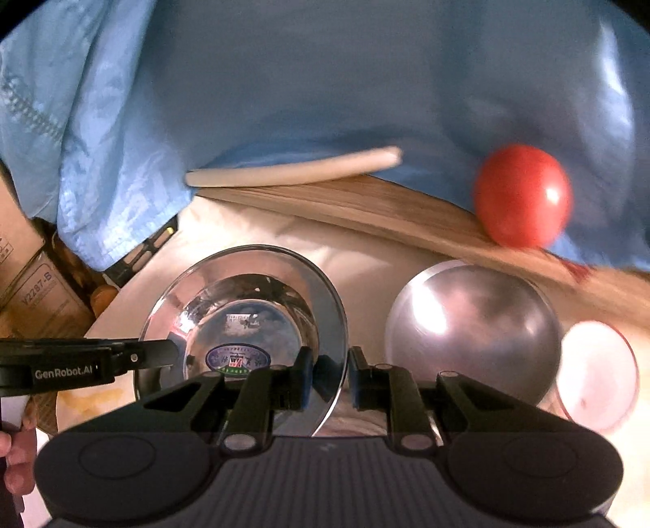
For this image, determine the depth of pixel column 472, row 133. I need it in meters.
0.194 m
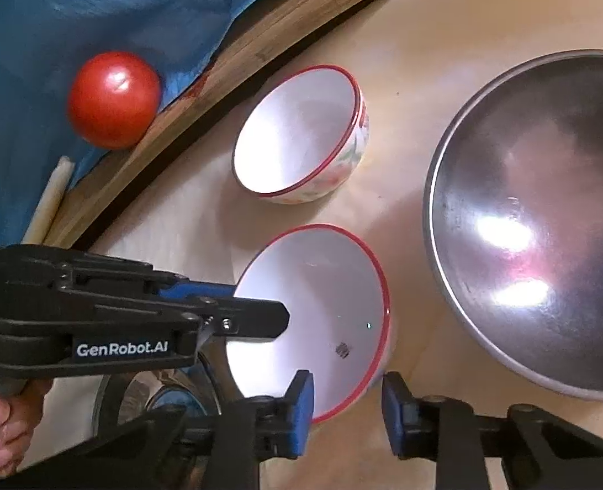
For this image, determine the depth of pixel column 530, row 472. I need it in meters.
0.058 m
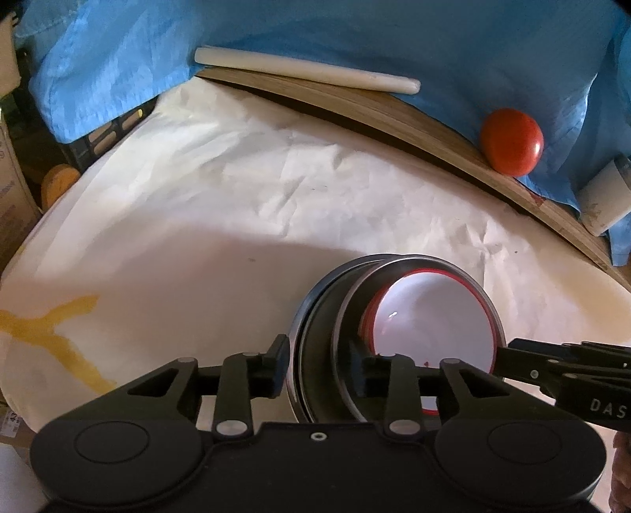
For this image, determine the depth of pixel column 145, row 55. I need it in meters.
0.196 m
